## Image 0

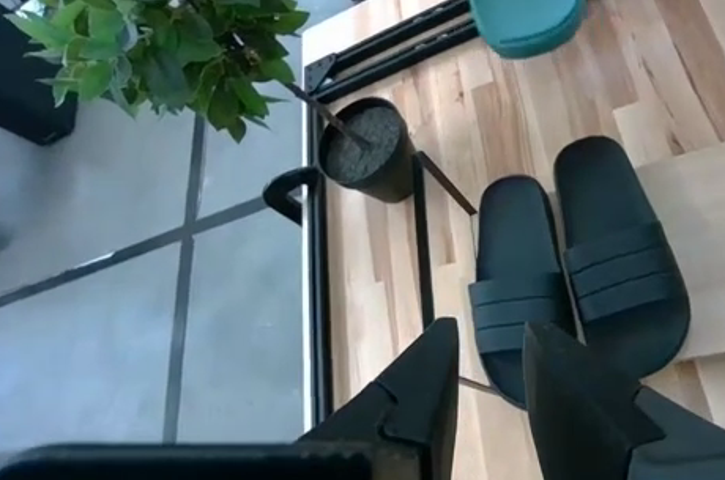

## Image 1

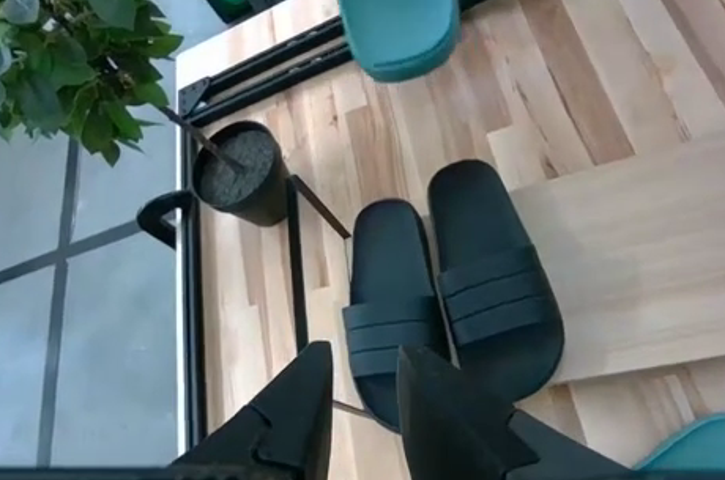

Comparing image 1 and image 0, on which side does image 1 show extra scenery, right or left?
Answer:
right
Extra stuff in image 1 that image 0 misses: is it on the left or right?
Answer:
right
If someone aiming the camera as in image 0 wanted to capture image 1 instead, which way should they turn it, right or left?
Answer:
right
